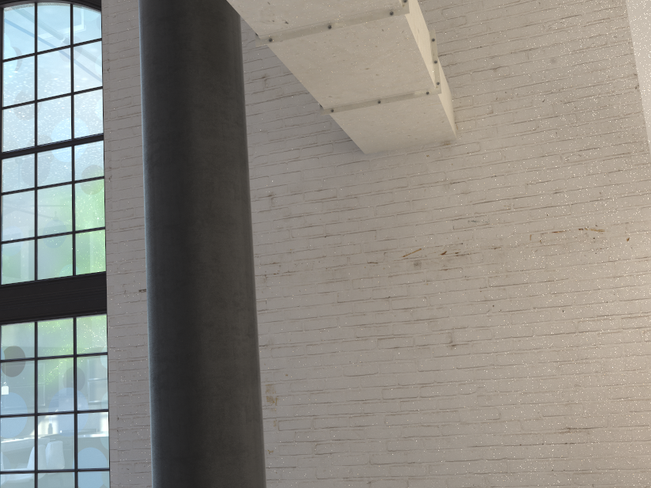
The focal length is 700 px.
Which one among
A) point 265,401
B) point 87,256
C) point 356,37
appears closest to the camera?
point 356,37

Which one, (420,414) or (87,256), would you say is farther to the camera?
(87,256)

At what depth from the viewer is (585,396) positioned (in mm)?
3940

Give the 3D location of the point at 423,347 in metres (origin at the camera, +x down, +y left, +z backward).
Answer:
(0.63, -0.59, -4.25)

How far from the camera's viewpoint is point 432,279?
4297mm

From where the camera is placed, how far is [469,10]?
14.7 feet

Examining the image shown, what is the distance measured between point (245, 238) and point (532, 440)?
2027 millimetres

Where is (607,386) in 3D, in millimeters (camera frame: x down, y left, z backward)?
(794, -1575, -3914)

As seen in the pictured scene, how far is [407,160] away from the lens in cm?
446

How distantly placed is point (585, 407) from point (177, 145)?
2.64 metres

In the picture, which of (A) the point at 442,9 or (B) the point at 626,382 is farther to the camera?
(A) the point at 442,9

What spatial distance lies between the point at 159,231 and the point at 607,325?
8.27 ft

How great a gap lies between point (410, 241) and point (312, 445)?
1.41 m

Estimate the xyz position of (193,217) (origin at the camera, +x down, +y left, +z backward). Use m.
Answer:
(-0.12, 0.61, -3.26)

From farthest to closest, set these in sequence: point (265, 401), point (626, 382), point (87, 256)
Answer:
point (87, 256)
point (265, 401)
point (626, 382)

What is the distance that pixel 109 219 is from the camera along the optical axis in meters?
5.06

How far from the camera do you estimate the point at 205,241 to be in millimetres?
3246

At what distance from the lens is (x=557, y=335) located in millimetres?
4034

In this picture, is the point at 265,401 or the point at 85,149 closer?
the point at 265,401

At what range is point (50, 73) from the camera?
5824mm

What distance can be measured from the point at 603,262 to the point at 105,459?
146 inches

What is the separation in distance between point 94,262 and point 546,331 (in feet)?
11.1

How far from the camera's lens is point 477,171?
4.32 meters
